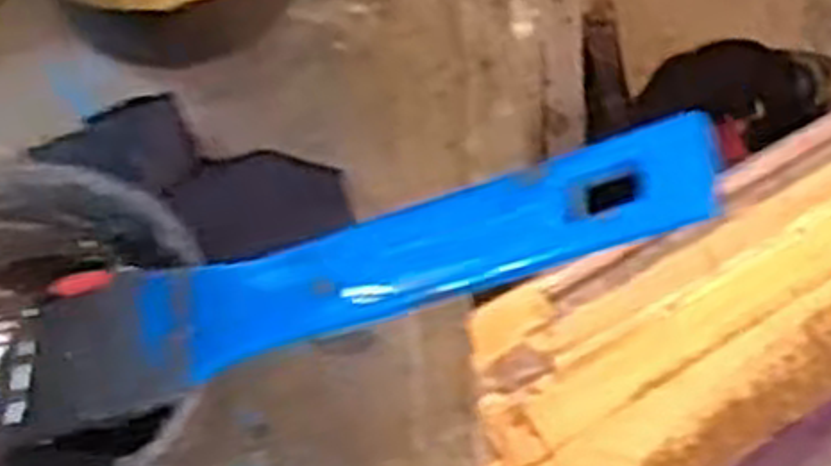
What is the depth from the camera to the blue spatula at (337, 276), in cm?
37.5
